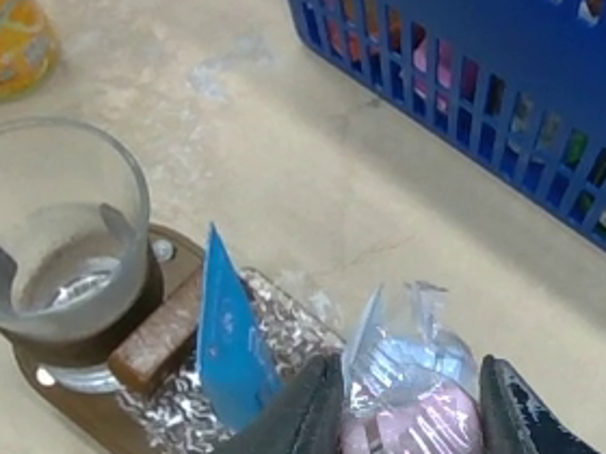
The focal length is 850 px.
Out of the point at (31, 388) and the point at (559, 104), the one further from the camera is the point at (31, 388).
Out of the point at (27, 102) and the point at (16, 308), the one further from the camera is the point at (27, 102).
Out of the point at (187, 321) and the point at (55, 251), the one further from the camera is the point at (55, 251).
